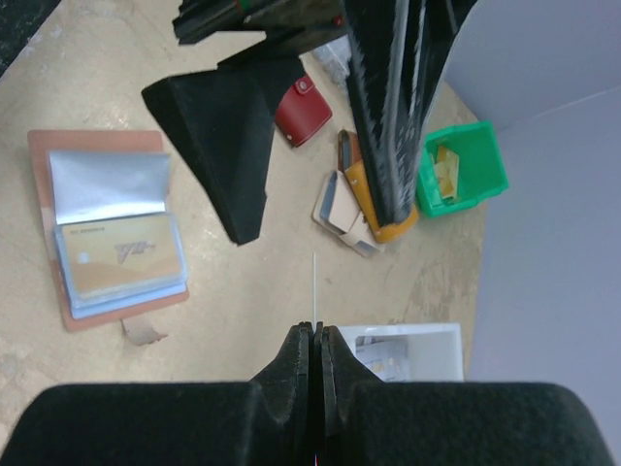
Measured from the camera, pixel (198,139) is 7.0 inches away.
From the viewpoint of this photo, the tan-gold credit card located at (121,252) is 13.9 inches away.
The depth of the red pouch located at (303,111) is 19.9 inches.
Looking at pixel (84,102) and pixel (382,217), the camera sits closer to pixel (382,217).
Looking at pixel (64,138) and pixel (549,100), what sits nearer the lens is pixel (64,138).
